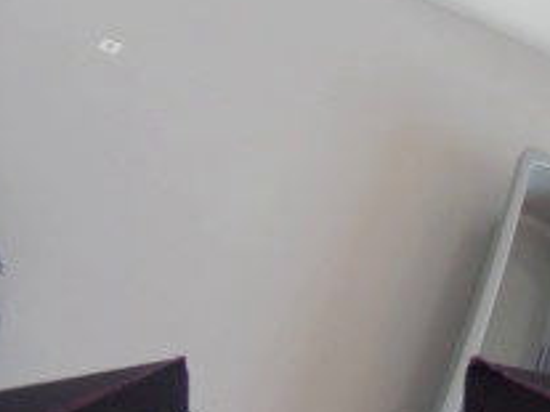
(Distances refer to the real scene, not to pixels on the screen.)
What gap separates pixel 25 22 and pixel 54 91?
98 millimetres

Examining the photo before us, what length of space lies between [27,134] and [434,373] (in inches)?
12.70

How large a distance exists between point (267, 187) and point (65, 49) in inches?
8.39

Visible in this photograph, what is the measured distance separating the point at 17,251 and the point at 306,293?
184 mm

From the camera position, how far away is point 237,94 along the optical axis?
1.566 feet

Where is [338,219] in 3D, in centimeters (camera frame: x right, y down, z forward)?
(4.4, 0.9, 42.0)

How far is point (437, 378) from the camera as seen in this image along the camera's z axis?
35.5cm

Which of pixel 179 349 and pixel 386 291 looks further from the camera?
pixel 386 291

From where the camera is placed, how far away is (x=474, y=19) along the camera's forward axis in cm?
64.7

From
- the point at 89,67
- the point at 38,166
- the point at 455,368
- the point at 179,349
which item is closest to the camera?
the point at 455,368

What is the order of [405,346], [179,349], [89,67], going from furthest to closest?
[89,67] > [405,346] > [179,349]

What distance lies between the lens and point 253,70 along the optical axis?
1.641 feet

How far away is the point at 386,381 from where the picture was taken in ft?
1.142

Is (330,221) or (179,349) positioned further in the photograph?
(330,221)

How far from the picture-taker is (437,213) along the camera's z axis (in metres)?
0.443

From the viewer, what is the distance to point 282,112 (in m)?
0.474

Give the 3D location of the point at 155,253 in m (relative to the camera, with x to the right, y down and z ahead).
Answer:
(-0.075, 0.030, 0.372)

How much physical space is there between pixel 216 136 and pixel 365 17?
0.244m

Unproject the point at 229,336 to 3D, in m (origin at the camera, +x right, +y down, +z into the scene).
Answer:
(-0.027, 0.076, 0.347)

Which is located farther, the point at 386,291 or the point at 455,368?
the point at 386,291

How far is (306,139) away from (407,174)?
8.3cm

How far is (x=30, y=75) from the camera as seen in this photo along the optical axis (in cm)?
44.5

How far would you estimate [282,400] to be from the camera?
12.95 inches
